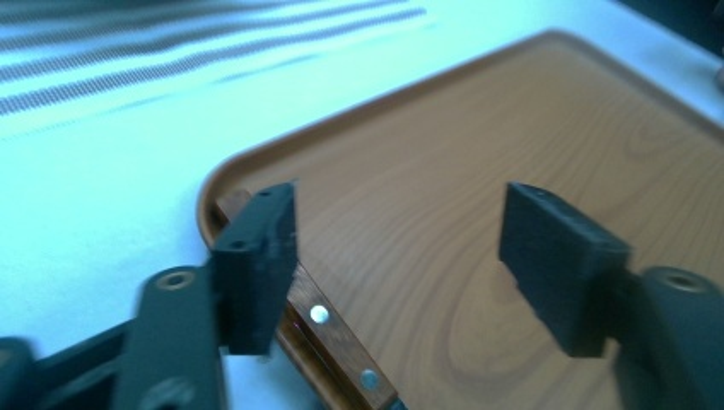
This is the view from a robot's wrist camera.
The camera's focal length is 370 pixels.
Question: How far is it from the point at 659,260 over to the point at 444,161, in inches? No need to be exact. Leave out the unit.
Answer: 5

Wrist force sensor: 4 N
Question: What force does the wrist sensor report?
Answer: 4 N

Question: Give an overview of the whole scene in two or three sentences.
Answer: A brown wood-grain tray sits on a pale, bluish-white cloth that has dark stripes in the upper left. A wooden handle with shiny metal rivets rests along the tray's edge. Two black gripper fingers reach in from the left and right sides.

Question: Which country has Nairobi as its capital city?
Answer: Nairobi is the capital of Kenya.

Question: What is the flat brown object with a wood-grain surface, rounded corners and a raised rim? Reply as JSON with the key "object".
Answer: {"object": "tray"}

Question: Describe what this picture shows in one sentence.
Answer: A gripper's two dark fingers are held over a brown wood-grain tray, with a riveted wooden handle lying along the tray's edge.

